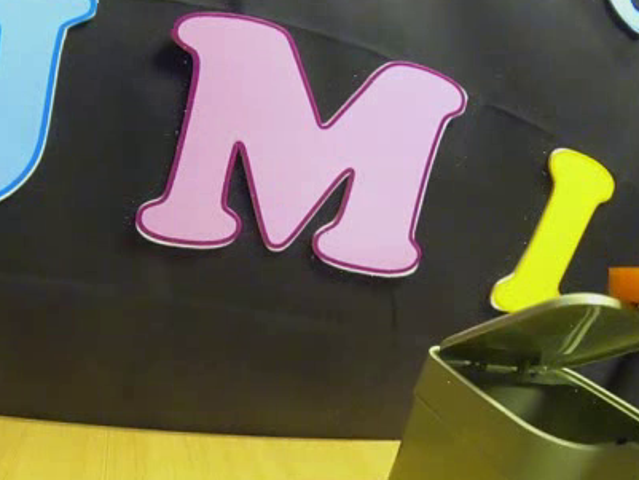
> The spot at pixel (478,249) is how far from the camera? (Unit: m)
0.65
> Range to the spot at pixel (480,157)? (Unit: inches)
24
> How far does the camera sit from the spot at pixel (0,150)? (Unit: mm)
433
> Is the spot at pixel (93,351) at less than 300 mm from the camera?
no
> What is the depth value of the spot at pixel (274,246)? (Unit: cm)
56
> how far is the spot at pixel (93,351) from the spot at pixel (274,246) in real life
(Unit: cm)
26
